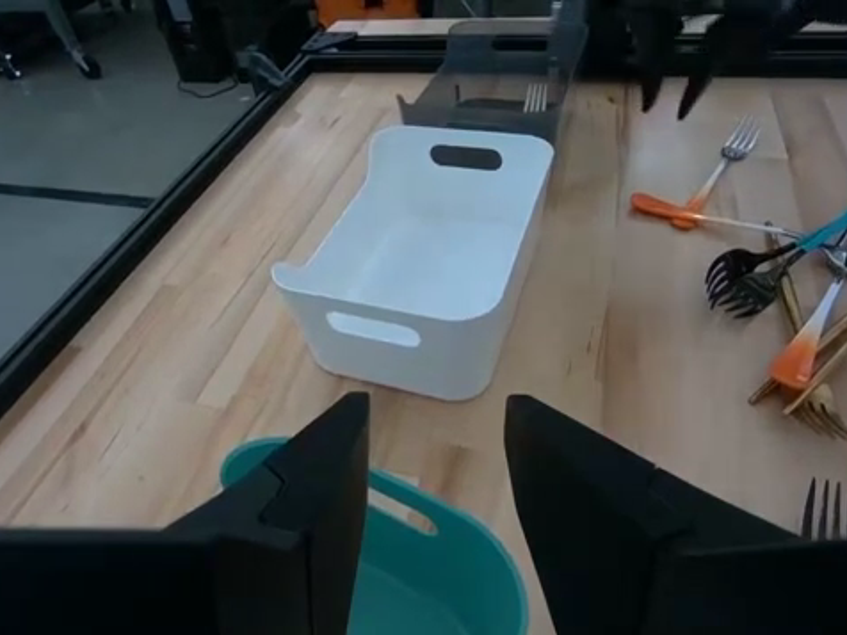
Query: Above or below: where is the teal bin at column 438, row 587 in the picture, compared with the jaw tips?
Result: below
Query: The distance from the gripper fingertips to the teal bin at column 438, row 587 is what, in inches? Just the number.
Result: 7.3
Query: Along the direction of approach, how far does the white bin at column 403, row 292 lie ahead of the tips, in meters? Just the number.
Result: 0.320
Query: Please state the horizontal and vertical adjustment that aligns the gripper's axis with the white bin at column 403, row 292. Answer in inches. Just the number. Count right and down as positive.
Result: (-0.2, 2.7)
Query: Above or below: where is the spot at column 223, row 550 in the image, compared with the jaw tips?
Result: below
